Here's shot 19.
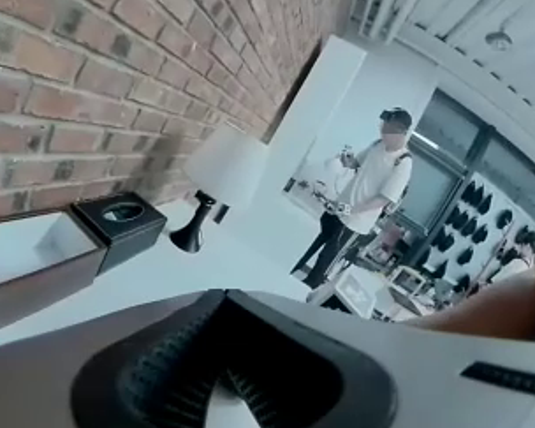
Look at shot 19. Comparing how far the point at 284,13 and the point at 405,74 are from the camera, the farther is the point at 405,74.
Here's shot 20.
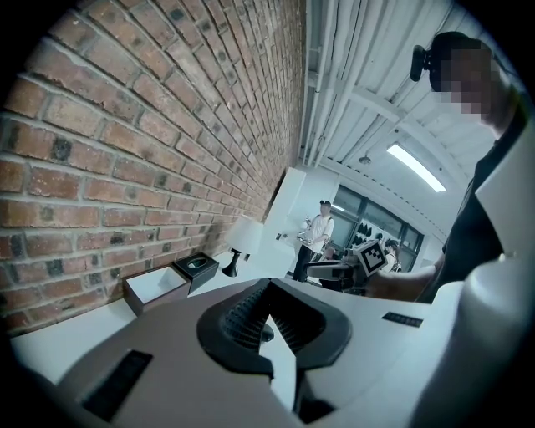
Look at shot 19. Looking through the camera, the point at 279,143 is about 1.71 metres away.
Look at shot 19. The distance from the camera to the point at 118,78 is 0.36 metres.
